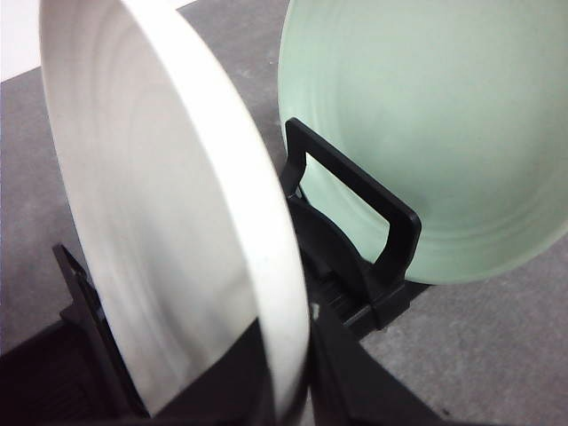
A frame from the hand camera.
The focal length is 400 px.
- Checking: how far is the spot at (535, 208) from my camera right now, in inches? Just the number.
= 7.1
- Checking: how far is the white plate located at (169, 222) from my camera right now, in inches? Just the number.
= 7.4
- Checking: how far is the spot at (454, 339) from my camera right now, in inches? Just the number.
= 9.2
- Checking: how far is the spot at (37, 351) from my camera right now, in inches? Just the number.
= 9.1
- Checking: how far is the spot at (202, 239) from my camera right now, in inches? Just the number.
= 6.7
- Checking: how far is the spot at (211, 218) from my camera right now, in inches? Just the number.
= 6.3
